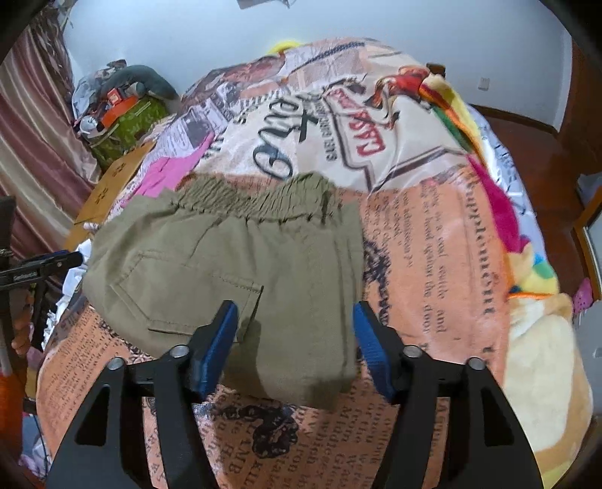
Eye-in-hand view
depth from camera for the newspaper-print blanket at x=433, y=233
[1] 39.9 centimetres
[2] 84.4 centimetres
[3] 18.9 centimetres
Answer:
3
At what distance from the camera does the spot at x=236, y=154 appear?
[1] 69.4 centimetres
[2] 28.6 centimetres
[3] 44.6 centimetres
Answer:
2
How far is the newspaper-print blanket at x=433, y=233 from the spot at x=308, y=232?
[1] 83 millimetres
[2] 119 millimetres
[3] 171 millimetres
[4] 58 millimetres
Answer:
2
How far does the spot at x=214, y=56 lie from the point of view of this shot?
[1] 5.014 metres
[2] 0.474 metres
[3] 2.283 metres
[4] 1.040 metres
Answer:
4
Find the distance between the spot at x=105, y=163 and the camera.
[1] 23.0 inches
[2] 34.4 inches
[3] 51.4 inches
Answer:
3
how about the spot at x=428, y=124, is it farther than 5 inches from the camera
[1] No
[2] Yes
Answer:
2
